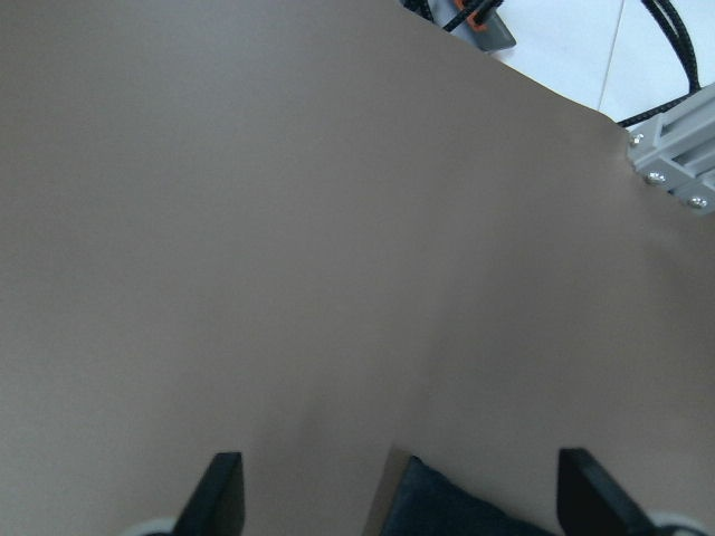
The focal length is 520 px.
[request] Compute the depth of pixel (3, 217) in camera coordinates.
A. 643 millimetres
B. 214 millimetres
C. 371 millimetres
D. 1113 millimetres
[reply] B
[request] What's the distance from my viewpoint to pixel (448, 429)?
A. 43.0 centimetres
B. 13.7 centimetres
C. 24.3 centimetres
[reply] C
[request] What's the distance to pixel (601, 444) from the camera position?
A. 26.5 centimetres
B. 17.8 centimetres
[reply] A
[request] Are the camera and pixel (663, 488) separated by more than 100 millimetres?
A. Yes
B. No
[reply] A
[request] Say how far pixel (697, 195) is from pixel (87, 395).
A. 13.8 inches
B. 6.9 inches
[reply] A
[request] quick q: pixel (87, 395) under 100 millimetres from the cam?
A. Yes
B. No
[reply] B
